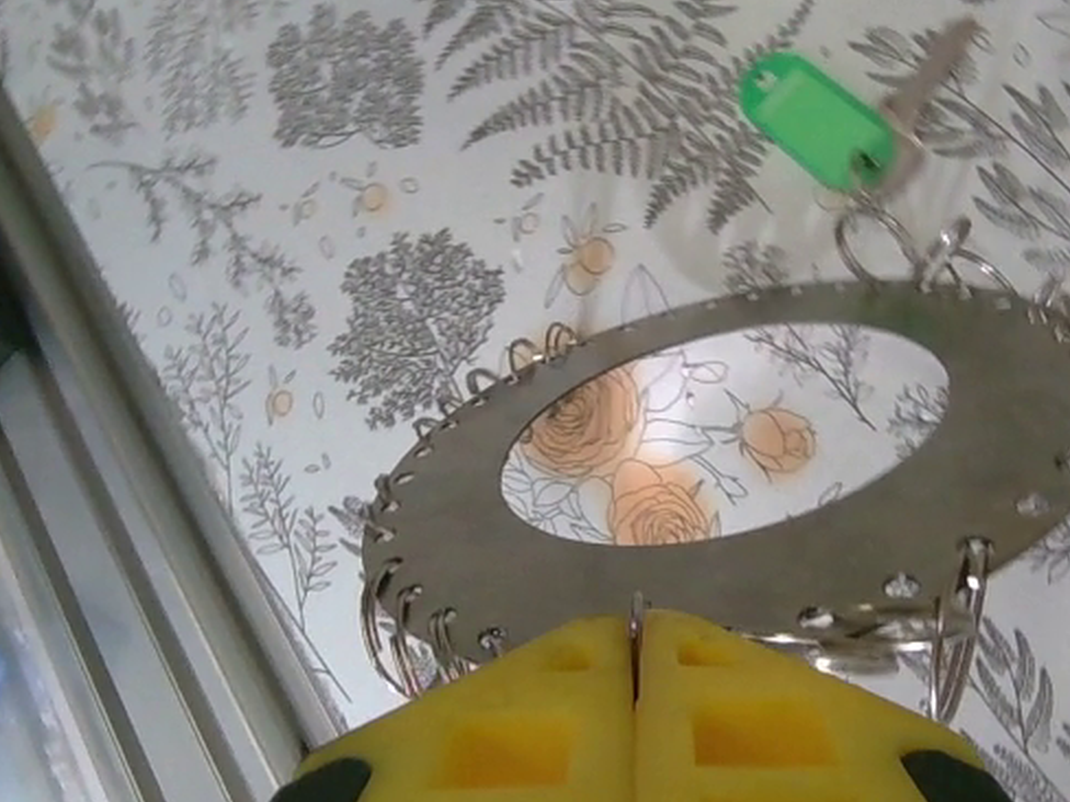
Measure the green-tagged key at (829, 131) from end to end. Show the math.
Physical span ≈ 4.5 cm
Endpoints: (751, 69), (885, 176)
Span in pixels = √((885 - 751)² + (176 - 69)²) = 171 px
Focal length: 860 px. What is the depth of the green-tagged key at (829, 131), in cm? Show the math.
Distance from the camera = focal length × physical span / span in pixels = 860 × 4.5 / 171 = 22.6 cm
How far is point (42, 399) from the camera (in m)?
0.312
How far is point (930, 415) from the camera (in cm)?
20.8
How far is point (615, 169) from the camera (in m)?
0.247
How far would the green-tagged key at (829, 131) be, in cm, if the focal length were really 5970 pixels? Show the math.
Distance from the camera = focal length × physical span / span in pixels = 5970 × 4.5 / 171 = 157.1 cm
